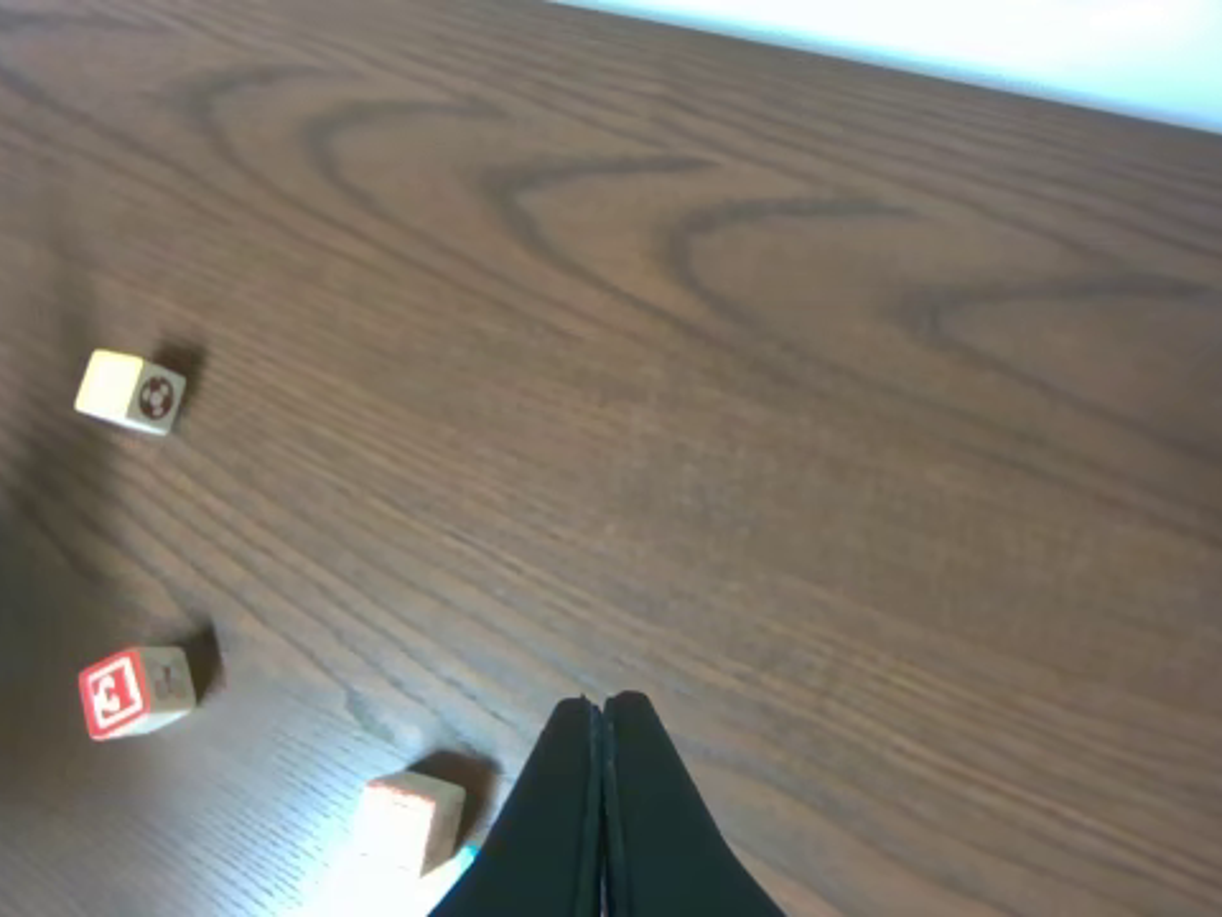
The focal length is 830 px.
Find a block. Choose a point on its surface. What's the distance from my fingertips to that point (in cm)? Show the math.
Where the fingertips would meet: pixel (588, 758), depth ≈ 9.5 cm
Block: pixel (131, 393), depth ≈ 37.9 cm
Ahead = object depth - fingertip depth = 37.9 - 9.5 = 28.4 cm
Right of the fingertips ≈ -21.2 cm
Down from the fingertips ≈ -6.3 cm
Total distance = sqrt(ahead^2 + right^2 + down^2) = sqrt(28.4^2 + (-21.2)^2 + (-6.3)^2) = 36.0 cm
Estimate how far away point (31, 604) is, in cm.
40.3
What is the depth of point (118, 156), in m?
0.457
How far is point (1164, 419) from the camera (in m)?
0.302
